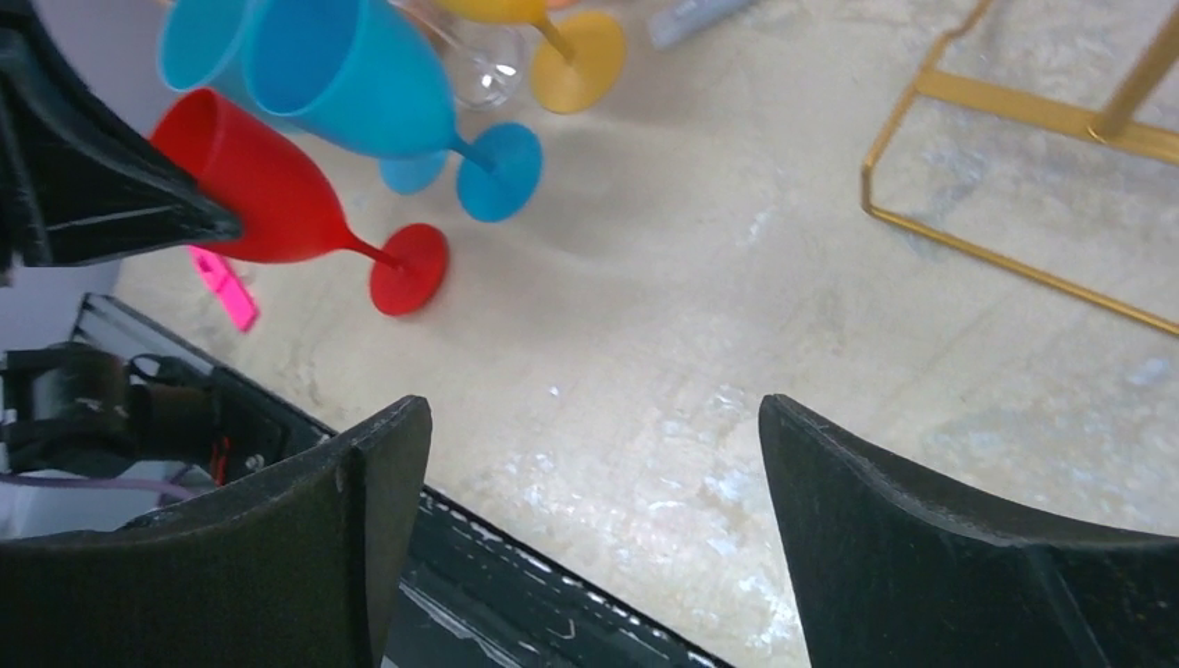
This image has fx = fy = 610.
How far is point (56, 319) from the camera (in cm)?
66.5
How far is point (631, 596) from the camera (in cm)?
34.8
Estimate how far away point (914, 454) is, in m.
0.294
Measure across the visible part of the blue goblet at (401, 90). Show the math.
Real span ≈ 6.7 cm
Edge pixels: (368, 155), (427, 41)
Apparent span = sqrt((427 - 368)^2 + (155 - 41)^2) = 128 px
